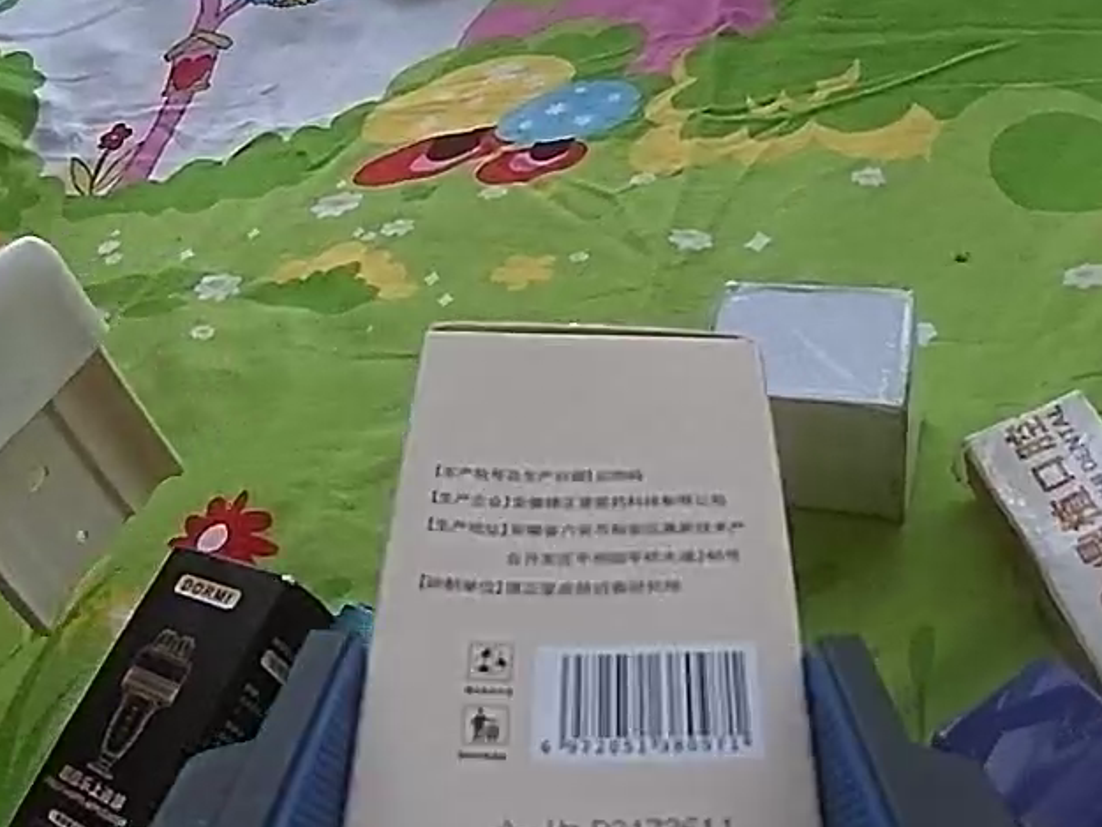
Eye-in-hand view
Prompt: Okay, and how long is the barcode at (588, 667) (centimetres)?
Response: approx. 2.1 cm

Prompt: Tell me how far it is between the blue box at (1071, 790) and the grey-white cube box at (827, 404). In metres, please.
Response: approx. 0.090 m

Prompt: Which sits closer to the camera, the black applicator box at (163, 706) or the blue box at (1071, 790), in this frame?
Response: the blue box

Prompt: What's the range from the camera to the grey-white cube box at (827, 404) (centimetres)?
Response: approx. 21.3 cm

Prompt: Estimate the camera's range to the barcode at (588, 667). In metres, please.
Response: approx. 0.114 m

